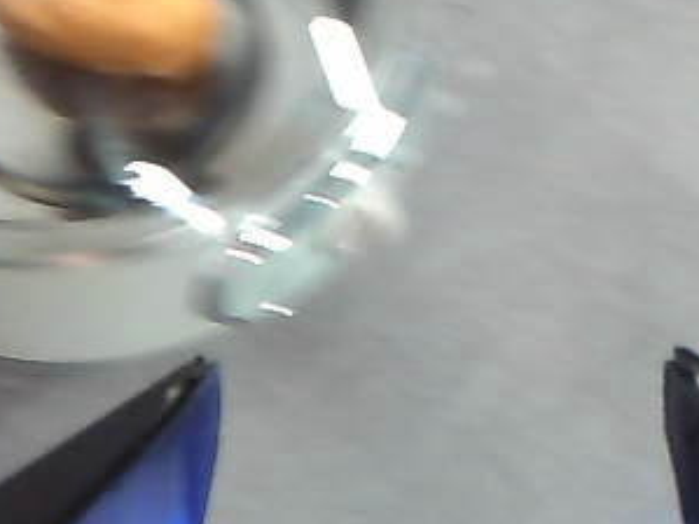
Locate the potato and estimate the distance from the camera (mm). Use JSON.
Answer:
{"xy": [108, 5], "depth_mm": 388}

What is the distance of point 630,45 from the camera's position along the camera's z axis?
520 millimetres

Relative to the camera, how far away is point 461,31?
0.515 meters

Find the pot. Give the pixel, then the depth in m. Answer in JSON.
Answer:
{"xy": [122, 291], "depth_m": 0.352}

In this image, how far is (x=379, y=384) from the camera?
1.509ft

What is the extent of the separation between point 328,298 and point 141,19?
146 millimetres

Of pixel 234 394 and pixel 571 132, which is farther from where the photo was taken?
pixel 571 132

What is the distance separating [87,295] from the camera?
351mm

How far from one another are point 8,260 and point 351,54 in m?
0.131

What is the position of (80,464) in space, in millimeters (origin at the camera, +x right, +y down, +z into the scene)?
(-25, 19, 104)

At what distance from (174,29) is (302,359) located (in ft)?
0.488

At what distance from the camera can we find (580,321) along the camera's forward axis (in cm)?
47.5

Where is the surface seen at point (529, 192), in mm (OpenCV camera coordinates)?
(84, -32, 492)

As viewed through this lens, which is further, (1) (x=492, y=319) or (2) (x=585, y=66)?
(2) (x=585, y=66)

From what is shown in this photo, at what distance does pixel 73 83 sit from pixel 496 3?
210mm

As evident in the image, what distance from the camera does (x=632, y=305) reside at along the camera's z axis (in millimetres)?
479

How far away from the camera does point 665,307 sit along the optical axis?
1.576 feet

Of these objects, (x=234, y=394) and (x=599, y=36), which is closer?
(x=234, y=394)

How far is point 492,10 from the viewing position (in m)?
0.520
